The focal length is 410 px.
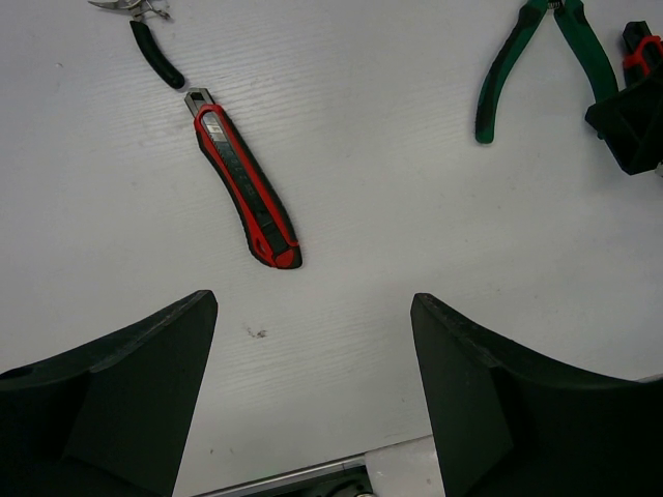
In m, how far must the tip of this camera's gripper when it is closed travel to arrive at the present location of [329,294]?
0.201

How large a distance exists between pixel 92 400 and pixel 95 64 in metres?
0.327

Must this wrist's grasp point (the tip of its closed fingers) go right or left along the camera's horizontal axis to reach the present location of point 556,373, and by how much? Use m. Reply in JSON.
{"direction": "right", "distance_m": 0.048}

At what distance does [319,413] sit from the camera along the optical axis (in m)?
0.366

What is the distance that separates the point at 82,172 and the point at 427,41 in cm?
29.7

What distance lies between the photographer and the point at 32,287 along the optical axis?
0.338 metres

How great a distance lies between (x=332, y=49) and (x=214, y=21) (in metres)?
0.093

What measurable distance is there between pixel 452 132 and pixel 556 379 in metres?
0.296

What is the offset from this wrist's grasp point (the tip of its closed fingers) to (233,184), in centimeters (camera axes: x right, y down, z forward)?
(-6.8, -7.2, 16.9)

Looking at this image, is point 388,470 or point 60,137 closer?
point 60,137

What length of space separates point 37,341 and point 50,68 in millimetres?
225

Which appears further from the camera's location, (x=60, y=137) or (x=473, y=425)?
(x=60, y=137)

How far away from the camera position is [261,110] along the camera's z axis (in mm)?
323

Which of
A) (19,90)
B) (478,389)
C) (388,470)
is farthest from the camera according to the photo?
(388,470)

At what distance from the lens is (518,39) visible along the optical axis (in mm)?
310

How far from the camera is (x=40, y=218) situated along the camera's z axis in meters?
0.329

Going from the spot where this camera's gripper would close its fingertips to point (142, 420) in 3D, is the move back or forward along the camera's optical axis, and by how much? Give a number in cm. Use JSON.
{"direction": "back", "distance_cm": 5.6}

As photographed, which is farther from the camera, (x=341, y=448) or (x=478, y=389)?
(x=341, y=448)

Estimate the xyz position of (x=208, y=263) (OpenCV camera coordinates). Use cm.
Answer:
(-10.0, 0.7, 34.1)

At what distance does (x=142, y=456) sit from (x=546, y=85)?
0.374 meters

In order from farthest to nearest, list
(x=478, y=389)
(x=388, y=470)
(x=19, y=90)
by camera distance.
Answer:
(x=388, y=470) → (x=19, y=90) → (x=478, y=389)

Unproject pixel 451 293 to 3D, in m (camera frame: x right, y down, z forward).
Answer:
(0.108, 0.034, 0.354)

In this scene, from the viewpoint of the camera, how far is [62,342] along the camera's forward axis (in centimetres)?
34.6

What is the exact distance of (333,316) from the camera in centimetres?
35.2

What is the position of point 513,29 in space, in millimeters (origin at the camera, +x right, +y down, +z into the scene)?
(146, -177, 314)

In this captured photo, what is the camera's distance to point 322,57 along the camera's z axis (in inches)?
12.55

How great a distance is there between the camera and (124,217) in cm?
33.2
